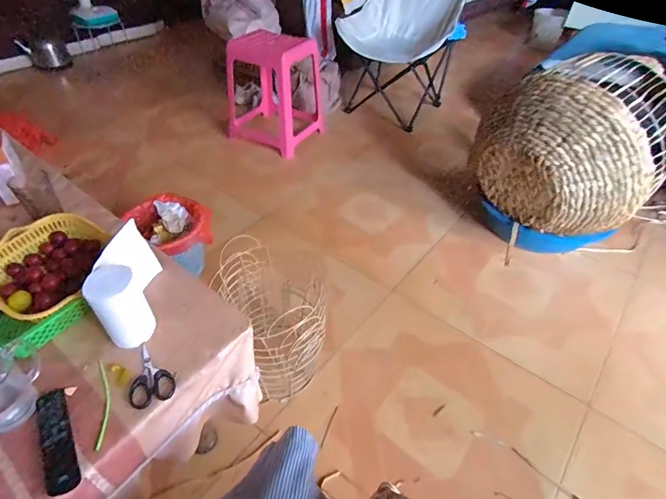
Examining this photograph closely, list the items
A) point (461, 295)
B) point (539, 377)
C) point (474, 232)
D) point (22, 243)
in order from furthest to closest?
point (474, 232)
point (461, 295)
point (539, 377)
point (22, 243)

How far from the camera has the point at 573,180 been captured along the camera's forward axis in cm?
113.1

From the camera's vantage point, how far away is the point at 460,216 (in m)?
1.571

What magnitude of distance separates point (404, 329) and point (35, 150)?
5.456 ft

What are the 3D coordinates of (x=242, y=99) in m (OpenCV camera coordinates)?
(-0.500, -0.830, 2.152)

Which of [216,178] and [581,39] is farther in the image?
[581,39]

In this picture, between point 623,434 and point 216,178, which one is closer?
point 623,434

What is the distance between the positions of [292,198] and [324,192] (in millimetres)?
138

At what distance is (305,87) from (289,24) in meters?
0.521

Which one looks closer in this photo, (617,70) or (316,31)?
(617,70)

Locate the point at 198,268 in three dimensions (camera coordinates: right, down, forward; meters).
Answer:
(-0.433, 0.061, 1.248)

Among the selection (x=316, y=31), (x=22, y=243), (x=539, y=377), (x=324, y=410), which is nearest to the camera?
(x=22, y=243)

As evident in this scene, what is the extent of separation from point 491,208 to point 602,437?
29.68 inches

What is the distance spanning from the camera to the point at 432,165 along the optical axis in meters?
1.756

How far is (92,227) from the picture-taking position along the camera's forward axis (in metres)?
0.754

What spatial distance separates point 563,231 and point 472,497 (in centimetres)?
82.7

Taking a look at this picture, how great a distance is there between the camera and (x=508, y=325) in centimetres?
125.3

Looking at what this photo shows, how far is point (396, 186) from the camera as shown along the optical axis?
171.0 centimetres

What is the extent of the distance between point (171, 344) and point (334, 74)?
1.857 metres

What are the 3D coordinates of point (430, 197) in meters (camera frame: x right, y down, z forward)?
(0.399, -0.218, 1.662)

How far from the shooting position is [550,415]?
1061mm

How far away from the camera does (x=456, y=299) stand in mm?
1293

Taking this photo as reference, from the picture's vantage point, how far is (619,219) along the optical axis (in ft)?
3.905
